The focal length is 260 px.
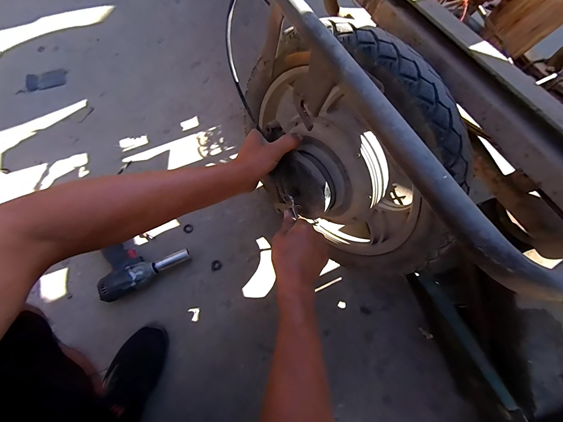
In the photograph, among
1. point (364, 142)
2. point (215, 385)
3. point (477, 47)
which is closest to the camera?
point (477, 47)

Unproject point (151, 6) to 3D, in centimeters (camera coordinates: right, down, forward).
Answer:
(-45.0, -70.6, 90.2)

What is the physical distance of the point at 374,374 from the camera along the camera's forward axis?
544 mm

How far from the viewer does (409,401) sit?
52.3cm

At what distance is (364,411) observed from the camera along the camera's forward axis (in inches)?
20.66

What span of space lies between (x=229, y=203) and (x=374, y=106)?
1.650 feet

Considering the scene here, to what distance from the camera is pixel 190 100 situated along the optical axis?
773 millimetres

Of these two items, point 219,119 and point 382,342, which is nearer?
point 382,342

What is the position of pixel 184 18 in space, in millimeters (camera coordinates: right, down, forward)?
(-333, -660, 896)

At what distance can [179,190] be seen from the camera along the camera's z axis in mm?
331

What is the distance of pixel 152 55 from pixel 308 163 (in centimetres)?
74.5

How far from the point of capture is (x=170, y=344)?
1.854 ft

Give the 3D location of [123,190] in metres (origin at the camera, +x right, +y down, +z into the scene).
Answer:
(-0.179, -0.023, 0.295)

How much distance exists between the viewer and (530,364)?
1.345 ft

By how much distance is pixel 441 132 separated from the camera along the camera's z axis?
28.5 cm

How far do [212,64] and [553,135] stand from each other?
2.750ft

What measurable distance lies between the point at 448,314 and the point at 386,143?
43.2cm

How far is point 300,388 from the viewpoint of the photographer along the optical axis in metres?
0.304

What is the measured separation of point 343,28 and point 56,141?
0.818 metres

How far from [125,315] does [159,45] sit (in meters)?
0.823

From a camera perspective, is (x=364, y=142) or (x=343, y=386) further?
(x=343, y=386)

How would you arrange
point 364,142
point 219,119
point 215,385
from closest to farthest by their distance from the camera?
1. point 364,142
2. point 215,385
3. point 219,119

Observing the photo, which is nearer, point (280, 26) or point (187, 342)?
point (280, 26)
